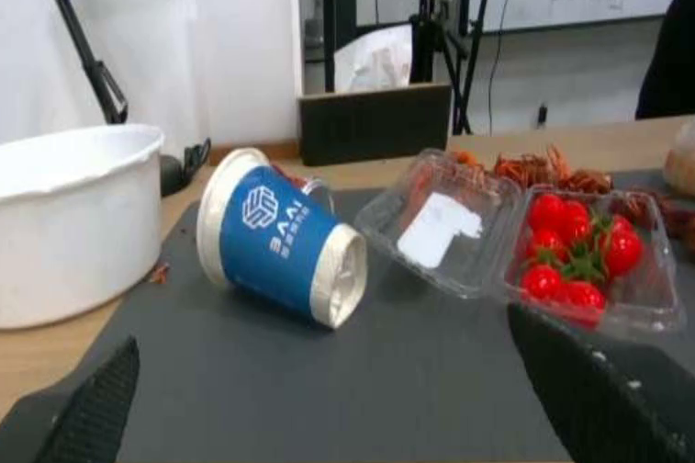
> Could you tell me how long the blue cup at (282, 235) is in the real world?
14 cm
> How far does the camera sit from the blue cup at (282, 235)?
32 cm
